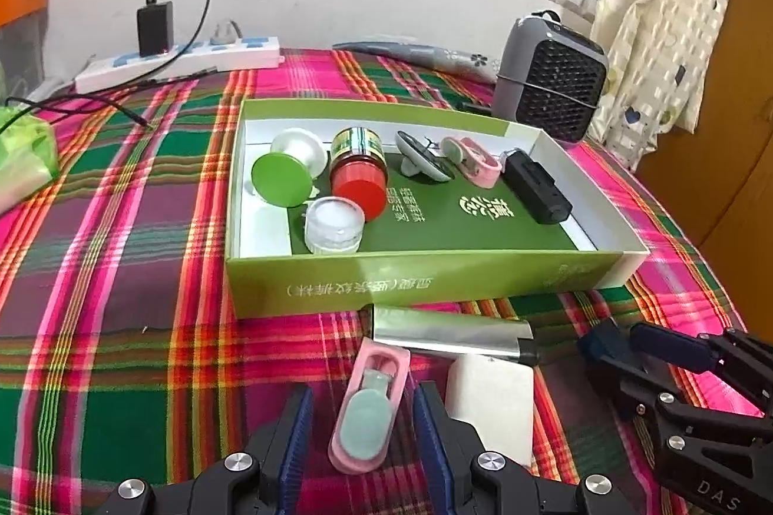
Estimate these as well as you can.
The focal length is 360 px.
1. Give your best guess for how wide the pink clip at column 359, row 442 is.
A gripper closing on the pink clip at column 359, row 442 needs an opening of about 17 millimeters.
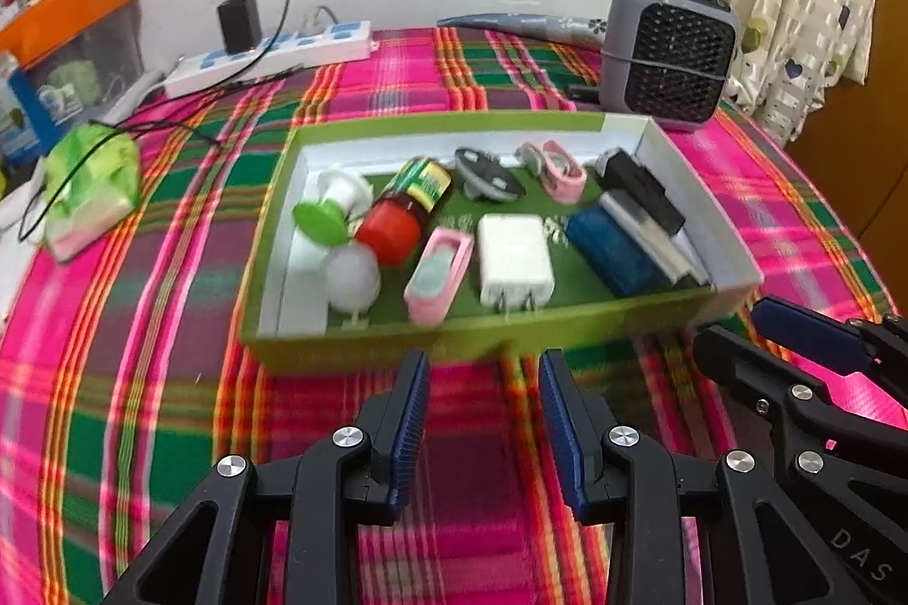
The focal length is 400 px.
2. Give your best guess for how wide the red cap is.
A gripper closing on the red cap needs an opening of about 27 millimeters.
